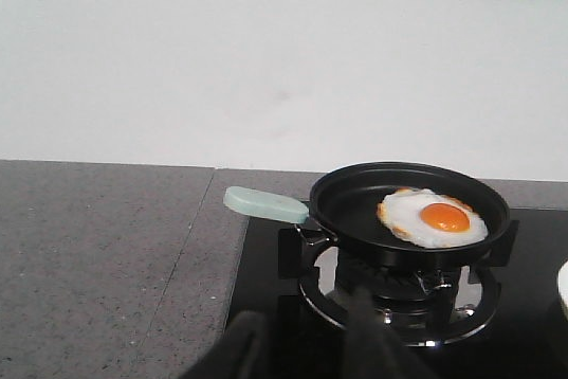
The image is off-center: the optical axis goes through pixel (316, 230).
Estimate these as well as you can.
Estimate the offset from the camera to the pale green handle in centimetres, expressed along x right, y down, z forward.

(-4.8, -2.0, 36.3)

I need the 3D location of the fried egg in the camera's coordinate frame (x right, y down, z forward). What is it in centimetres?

(9.4, -0.9, 43.1)

